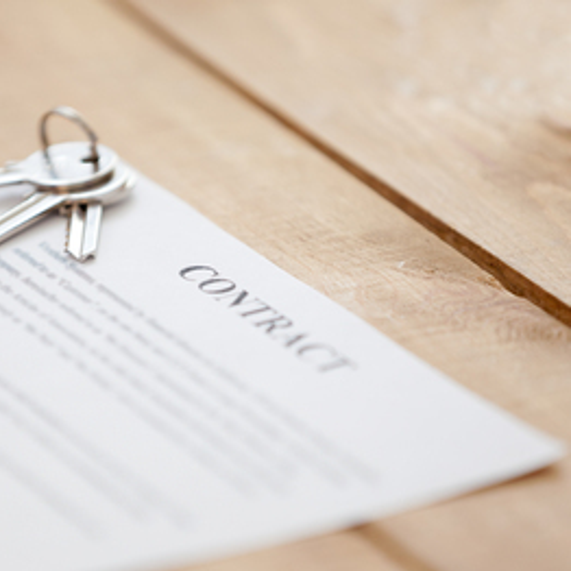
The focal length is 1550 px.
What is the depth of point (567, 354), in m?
0.343
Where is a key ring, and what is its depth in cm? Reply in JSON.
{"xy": [79, 123], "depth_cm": 38.8}
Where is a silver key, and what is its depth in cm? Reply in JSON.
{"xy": [27, 171], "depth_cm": 39.1}
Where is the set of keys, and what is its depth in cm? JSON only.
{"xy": [51, 184], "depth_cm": 38.3}
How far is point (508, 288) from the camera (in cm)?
36.6
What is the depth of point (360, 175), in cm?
40.4
